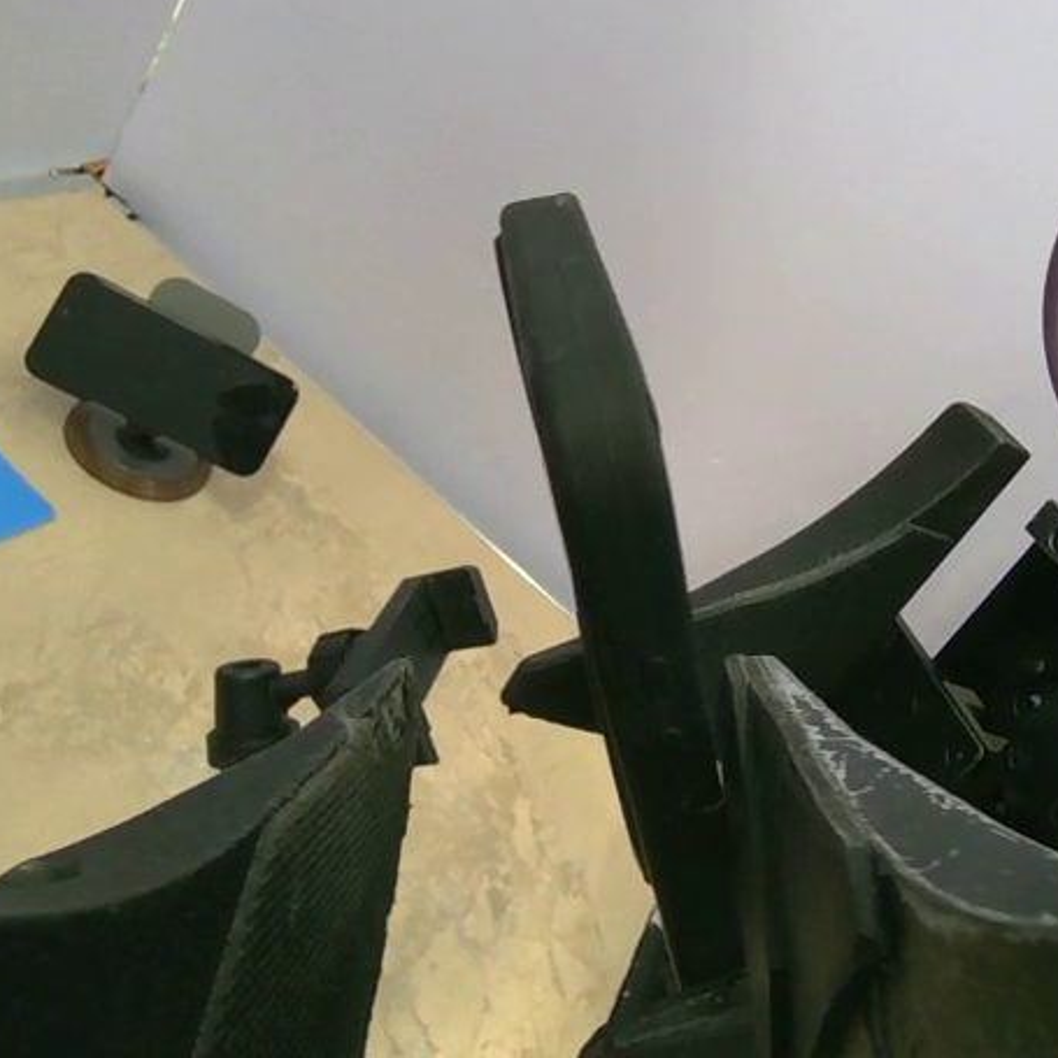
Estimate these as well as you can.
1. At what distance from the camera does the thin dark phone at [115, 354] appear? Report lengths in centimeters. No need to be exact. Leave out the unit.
59
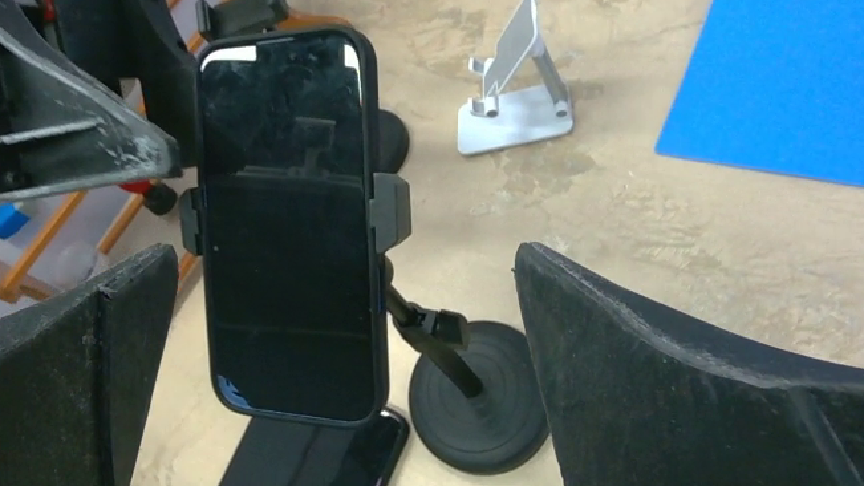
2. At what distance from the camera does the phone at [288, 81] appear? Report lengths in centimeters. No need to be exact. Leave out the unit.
22
